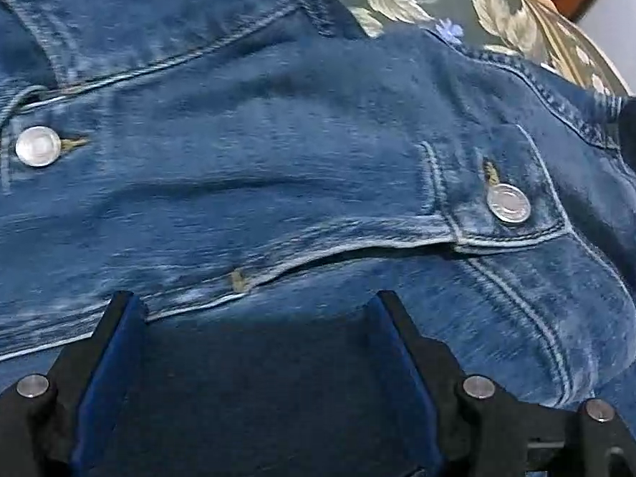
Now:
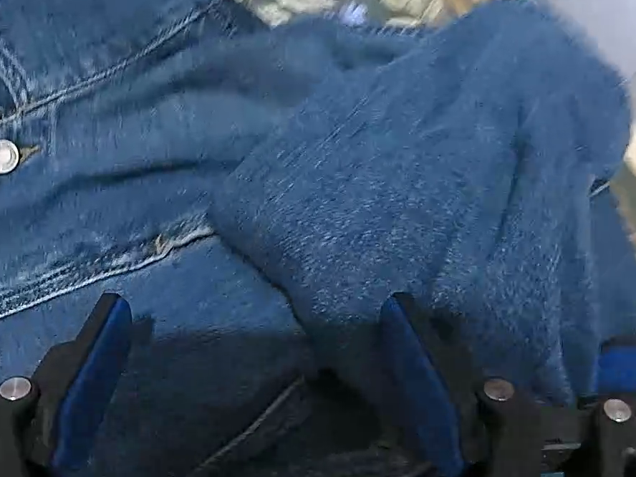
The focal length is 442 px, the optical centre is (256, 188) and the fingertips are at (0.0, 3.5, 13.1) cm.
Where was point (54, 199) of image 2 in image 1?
[104, 208]
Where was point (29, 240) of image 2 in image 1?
[69, 257]
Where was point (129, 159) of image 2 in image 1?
[204, 169]
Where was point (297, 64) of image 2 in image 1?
[403, 81]
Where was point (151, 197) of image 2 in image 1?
[232, 219]
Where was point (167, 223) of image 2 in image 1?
[249, 253]
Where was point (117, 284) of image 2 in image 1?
[182, 322]
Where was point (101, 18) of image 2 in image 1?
out of view
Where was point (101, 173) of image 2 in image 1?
[167, 182]
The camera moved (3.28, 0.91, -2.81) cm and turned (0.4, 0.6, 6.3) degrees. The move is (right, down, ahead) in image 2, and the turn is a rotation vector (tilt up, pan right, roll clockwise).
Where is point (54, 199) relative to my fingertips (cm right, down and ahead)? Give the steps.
Same point in image 1: (104, 208)
Lens distortion: too large to triangulate
Depth by eye ≈ 17.0 cm
Right of the camera ≈ -8.4 cm
Down from the camera ≈ 0.4 cm
Offset = (right, down, depth) - fingertips = (-8.4, 0.4, 17.0) - (0.0, 3.5, 13.1) = (-8.4, -3.1, 3.9) cm
Would the fingertips close on that exact spot? no
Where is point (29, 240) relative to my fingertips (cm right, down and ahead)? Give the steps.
Same point in image 1: (69, 257)
Lens distortion: too large to triangulate
Depth by eye ≈ 16.2 cm
Right of the camera ≈ -9.3 cm
Down from the camera ≈ 2.1 cm
Offset = (right, down, depth) - fingertips = (-9.3, 2.1, 16.2) - (0.0, 3.5, 13.1) = (-9.3, -1.4, 3.1) cm
Would the fingertips close on that exact spot? no
